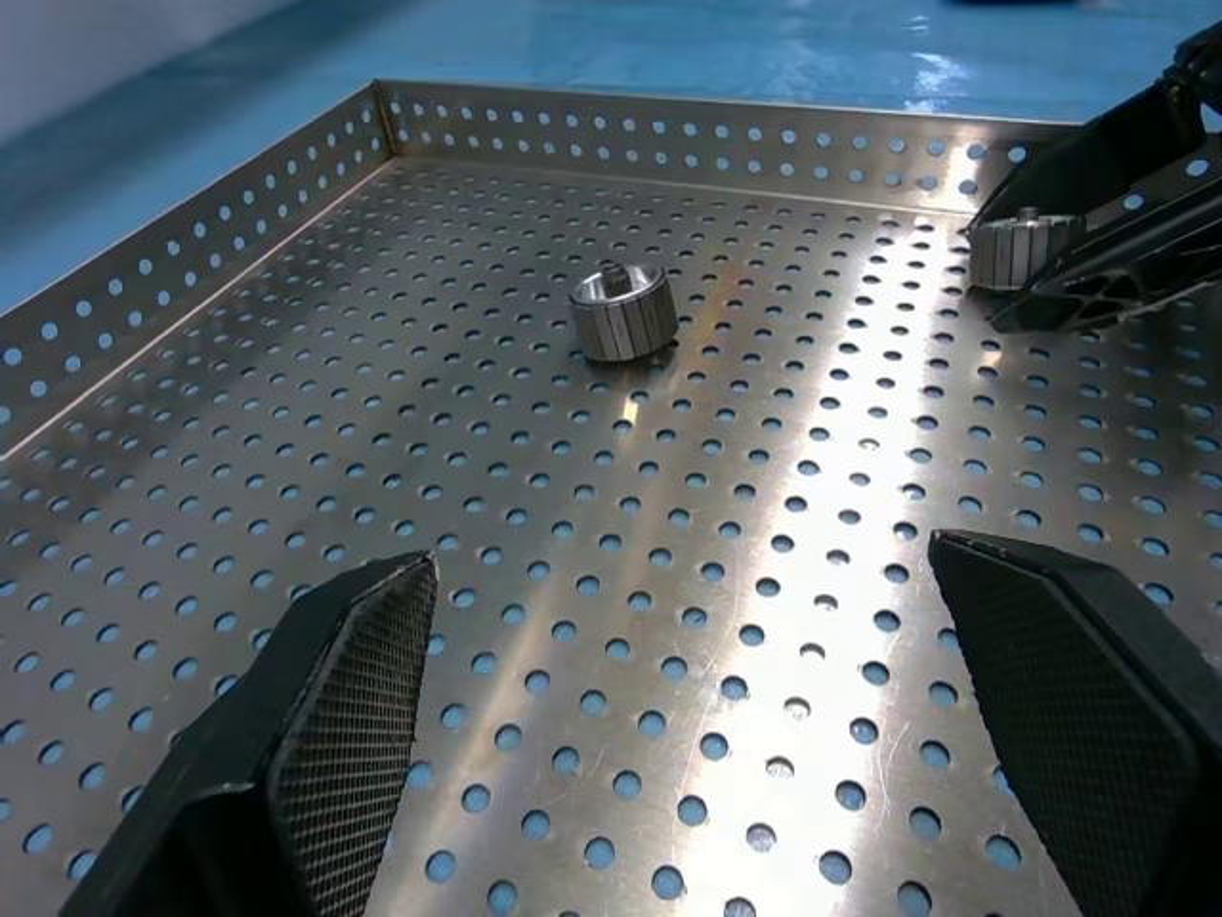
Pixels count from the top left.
Input: How wide is the small shiny metal roller at (621, 304) where the fingers would close on it, in centimetres? Say it as you would aloud.
Output: Three centimetres
